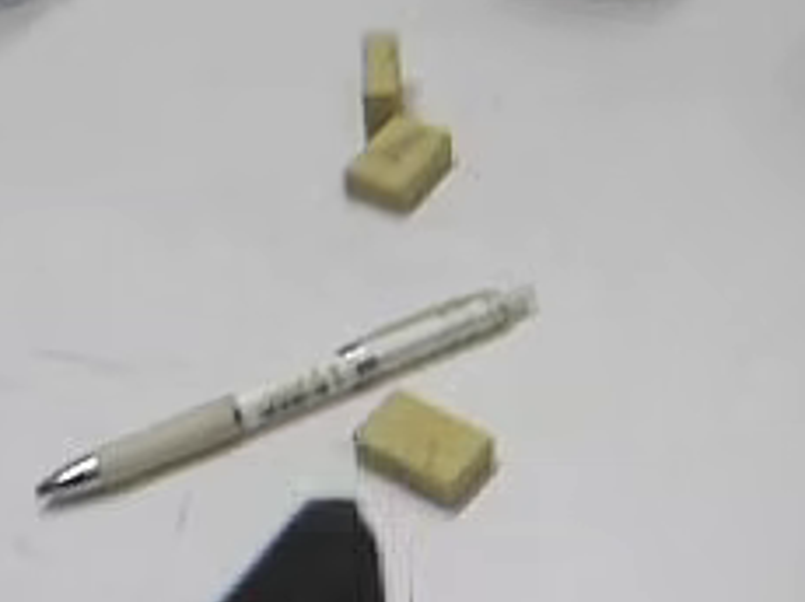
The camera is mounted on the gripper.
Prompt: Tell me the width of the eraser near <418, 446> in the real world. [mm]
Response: 22 mm

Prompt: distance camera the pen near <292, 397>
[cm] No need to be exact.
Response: 47 cm

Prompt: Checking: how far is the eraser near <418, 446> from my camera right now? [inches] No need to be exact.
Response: 18 in

